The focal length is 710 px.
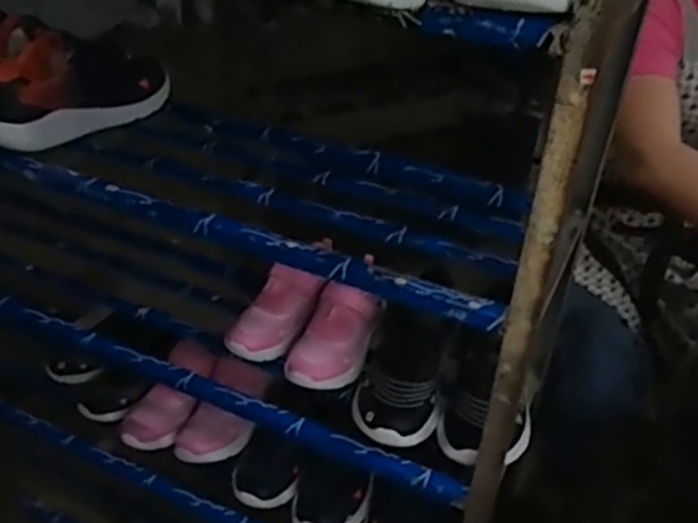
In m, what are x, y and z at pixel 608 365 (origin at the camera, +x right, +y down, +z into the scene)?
(0.355, 0.143, 0.972)

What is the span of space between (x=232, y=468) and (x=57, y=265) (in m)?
0.407

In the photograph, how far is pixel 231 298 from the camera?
102.0cm

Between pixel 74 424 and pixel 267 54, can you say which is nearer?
pixel 74 424

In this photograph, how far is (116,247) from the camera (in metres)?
1.105

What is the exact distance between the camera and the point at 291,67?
1.639 metres

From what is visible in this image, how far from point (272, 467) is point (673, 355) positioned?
0.650m

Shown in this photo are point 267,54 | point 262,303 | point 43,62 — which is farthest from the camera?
point 267,54

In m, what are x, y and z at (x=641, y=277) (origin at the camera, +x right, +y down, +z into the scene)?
(0.461, 0.025, 1.122)

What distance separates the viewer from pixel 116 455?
105.9 cm

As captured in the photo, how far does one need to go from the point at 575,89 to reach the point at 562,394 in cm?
63.4

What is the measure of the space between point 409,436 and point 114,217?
0.594 m

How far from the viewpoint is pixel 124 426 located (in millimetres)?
1067

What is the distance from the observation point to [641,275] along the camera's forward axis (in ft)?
3.681

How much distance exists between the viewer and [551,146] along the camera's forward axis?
0.523m

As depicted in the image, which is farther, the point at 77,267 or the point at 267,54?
the point at 267,54

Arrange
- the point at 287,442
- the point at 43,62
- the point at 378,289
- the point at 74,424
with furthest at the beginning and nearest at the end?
the point at 74,424 > the point at 287,442 > the point at 43,62 > the point at 378,289

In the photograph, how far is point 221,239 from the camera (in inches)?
28.52

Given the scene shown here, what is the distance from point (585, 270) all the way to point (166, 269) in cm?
65.4

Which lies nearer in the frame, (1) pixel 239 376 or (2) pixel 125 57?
(2) pixel 125 57

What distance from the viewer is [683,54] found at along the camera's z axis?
0.964 m

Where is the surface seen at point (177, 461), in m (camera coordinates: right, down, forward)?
(-0.254, 0.297, 1.049)

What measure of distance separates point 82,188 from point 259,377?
0.445 m
